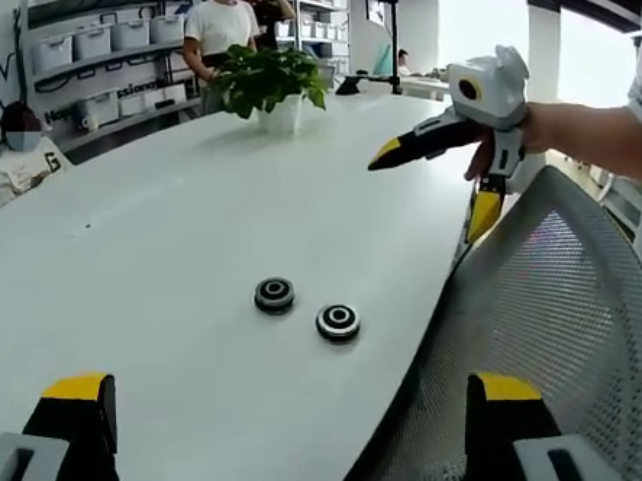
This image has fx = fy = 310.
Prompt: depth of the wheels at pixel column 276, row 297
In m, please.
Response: It's roughly 0.317 metres from the lens.

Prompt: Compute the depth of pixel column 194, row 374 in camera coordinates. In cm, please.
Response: Roughly 25.6 centimetres from the viewpoint.

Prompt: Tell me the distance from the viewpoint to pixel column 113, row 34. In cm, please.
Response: Its depth is about 145.0 centimetres.

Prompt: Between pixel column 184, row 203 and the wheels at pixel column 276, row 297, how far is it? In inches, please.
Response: My estimate is 13.4 inches.

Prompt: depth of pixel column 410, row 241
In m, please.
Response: The depth is 0.433 metres.

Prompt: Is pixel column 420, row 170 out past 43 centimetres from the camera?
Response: Yes.

